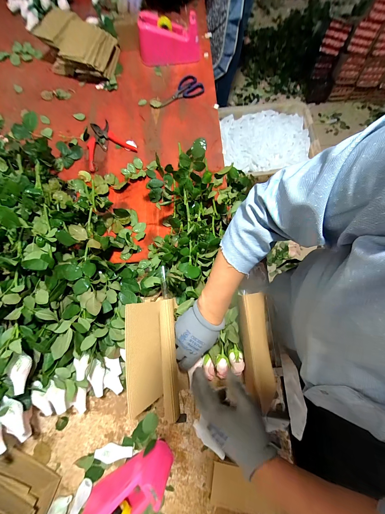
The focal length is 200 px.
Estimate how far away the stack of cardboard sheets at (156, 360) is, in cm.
39.8
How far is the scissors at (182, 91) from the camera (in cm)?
70.2
